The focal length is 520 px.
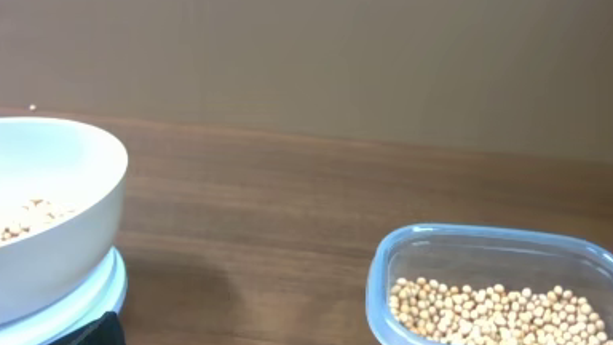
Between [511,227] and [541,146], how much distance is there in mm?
184

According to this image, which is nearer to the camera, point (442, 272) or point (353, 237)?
point (442, 272)

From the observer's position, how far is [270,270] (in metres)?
0.411

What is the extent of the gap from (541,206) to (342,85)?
10.32 inches

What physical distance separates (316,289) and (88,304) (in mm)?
151

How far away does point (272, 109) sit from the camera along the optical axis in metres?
0.637

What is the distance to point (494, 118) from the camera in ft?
1.958

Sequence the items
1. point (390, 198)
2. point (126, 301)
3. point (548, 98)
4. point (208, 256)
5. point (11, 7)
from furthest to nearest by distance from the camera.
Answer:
point (11, 7), point (548, 98), point (390, 198), point (208, 256), point (126, 301)

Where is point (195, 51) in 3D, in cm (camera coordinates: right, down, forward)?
(-12.6, -14.0, 61.8)

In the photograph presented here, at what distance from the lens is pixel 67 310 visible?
0.319 metres

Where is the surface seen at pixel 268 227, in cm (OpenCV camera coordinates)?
(-3.1, 4.8, 46.5)

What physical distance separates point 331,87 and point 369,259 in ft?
0.838

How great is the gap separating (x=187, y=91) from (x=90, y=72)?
4.61 inches

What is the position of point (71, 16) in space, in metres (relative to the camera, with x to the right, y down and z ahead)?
(-0.264, -0.178, 0.621)

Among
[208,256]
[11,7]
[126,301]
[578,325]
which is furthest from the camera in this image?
[11,7]

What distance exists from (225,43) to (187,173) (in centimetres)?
16.1

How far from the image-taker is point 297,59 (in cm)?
60.2

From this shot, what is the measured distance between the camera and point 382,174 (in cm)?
55.6

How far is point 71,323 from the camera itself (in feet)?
1.046

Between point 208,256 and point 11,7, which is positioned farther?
point 11,7

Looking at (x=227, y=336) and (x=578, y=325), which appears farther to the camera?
(x=227, y=336)

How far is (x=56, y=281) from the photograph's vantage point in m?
0.301

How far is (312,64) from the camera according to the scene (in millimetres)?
602
